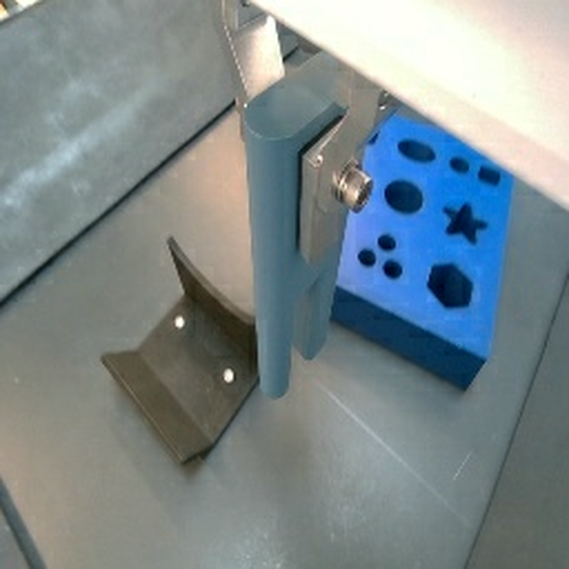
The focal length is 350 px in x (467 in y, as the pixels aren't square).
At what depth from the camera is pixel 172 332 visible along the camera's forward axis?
376 mm

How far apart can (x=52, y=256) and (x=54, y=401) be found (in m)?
0.16

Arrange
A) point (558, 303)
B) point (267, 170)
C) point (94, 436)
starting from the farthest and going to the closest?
point (558, 303)
point (94, 436)
point (267, 170)

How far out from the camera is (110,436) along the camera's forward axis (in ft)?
1.10

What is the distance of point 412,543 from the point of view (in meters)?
0.28

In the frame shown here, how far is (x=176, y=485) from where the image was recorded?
1.021ft

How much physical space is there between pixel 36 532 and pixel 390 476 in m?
0.31

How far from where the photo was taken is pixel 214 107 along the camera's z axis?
0.56 meters

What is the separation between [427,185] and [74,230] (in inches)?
17.42

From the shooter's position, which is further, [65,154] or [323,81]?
[65,154]

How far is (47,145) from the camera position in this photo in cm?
44.2

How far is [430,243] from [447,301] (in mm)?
51

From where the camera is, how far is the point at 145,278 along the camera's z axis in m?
0.42

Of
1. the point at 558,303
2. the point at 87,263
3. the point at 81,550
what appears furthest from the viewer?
the point at 87,263

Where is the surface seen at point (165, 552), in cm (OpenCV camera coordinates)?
(-9.4, 16.8, 28.7)

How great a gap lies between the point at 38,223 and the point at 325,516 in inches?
16.63

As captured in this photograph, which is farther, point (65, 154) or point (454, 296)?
point (65, 154)

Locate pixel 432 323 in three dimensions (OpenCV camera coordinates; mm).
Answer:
(141, 27, 314)

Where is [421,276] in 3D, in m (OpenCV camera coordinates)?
(0.140, -0.006, 0.338)

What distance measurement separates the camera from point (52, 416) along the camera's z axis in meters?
0.35

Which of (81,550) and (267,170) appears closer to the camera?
(267,170)

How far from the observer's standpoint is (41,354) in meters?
0.38

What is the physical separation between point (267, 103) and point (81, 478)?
325 millimetres
